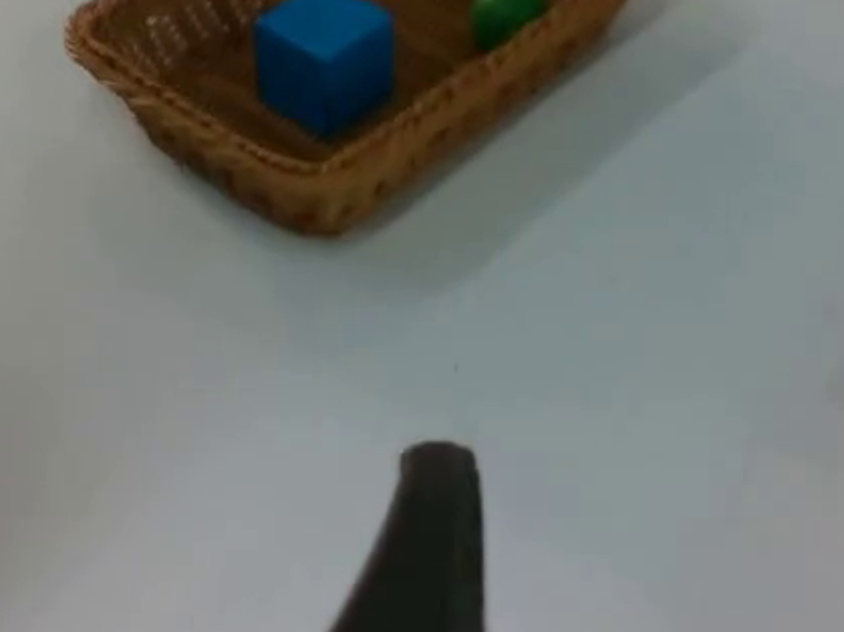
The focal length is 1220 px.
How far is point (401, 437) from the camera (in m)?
0.501
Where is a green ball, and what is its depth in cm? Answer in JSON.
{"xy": [510, 3], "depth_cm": 63.1}
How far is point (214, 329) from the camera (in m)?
0.543
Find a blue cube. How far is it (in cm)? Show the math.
Position in the image: (327, 43)
Edge pixels: (263, 98), (390, 16)
Size in pixels = √((390 - 263)² + (98 - 16)²) = 151 px
Physical size ≈ 7.9 cm
Distance from the camera = focal length × physical size / size in pixels = 1220 × 7.9 / 151 = 63.8 cm
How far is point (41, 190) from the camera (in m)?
0.607
